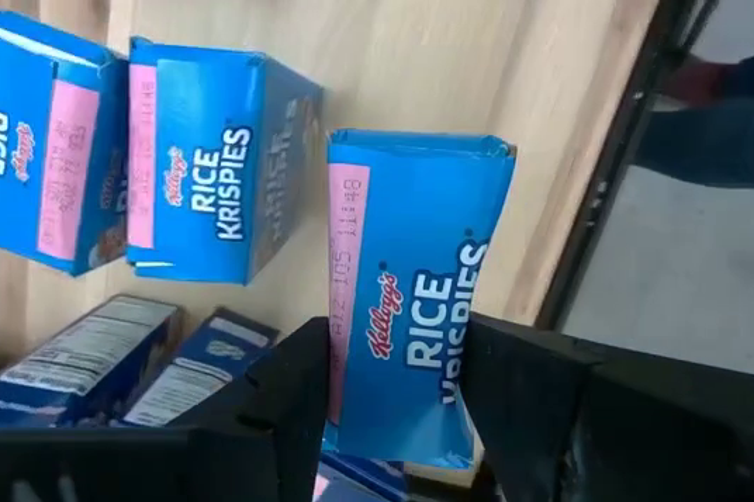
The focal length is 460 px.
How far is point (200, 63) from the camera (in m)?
0.133
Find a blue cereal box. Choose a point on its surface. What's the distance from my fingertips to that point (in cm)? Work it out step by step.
Where the fingertips would meet: pixel (390, 336), depth ≈ 11.0 cm
Blue cereal box: pixel (414, 304), depth ≈ 9.0 cm
Ahead = object depth - fingertip depth = 9.0 - 11.0 = -2.0 cm
Right of the fingertips ≈ 0.3 cm
Down from the fingertips ≈ -1.0 cm
Total distance = √(ahead² + right² + down²) = √((-2.0)² + 0.3² + (-1.0)²) = 2.3 cm
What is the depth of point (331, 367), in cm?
9.6
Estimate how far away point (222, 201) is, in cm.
14.4
